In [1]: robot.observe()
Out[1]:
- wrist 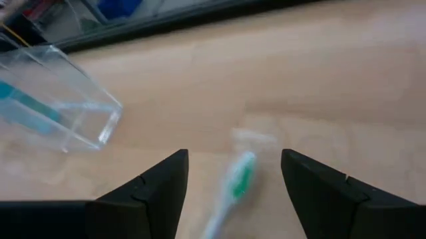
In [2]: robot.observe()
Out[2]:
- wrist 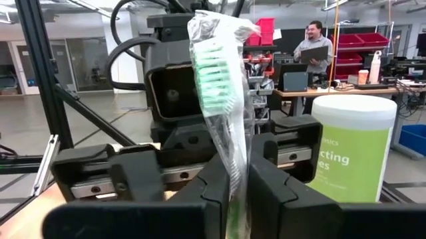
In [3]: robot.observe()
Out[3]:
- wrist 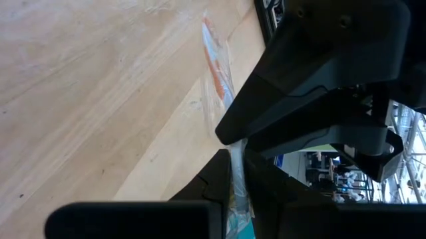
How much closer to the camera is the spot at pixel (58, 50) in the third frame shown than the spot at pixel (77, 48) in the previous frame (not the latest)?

446.3 centimeters.

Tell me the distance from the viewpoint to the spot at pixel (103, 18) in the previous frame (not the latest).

Roughly 463.9 centimeters.

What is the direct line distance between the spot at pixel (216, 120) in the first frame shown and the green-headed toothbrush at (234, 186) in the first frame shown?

Roughly 5.9 centimeters.

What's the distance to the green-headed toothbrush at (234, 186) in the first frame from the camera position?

Roughly 13.3 centimeters.

